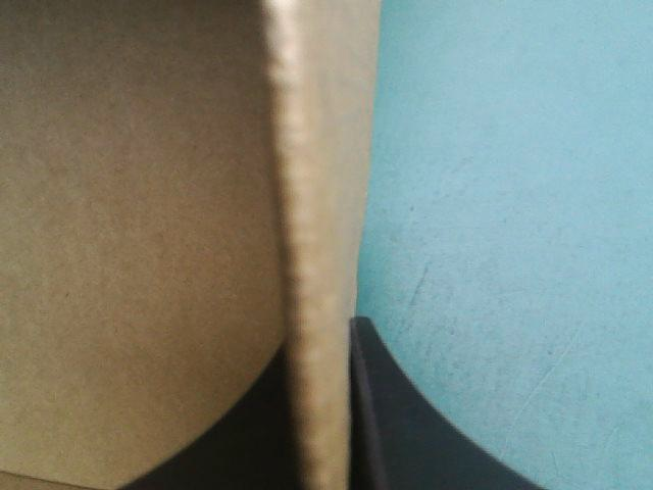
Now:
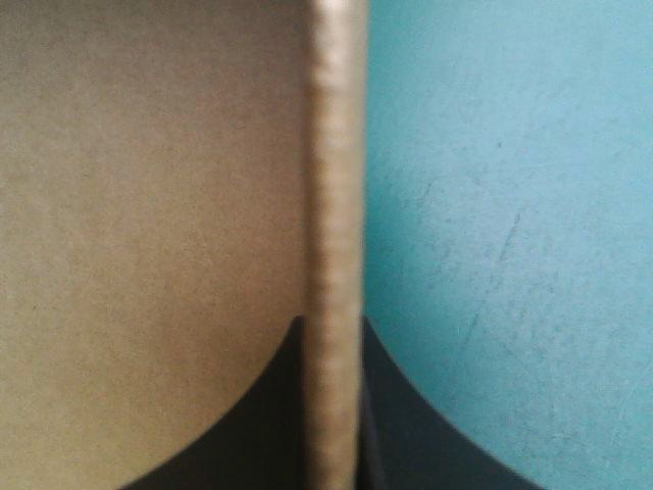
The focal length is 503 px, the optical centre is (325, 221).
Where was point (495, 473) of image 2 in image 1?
on the gripper
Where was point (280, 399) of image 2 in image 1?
on the gripper
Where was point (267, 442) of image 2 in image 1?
on the gripper
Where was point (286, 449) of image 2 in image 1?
on the gripper
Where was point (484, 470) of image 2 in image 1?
on the gripper
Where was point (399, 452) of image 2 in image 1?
on the gripper
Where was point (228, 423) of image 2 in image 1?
on the gripper
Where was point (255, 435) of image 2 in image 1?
on the gripper
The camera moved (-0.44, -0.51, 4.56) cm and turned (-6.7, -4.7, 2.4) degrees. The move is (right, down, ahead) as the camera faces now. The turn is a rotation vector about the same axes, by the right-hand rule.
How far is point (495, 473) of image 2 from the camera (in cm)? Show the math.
Same point in image 1: it moves with the camera, so can't triangulate
Depth ≈ 6.3 cm
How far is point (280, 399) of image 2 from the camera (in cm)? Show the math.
Same point in image 1: it moves with the camera, so can't triangulate
Depth ≈ 8.2 cm
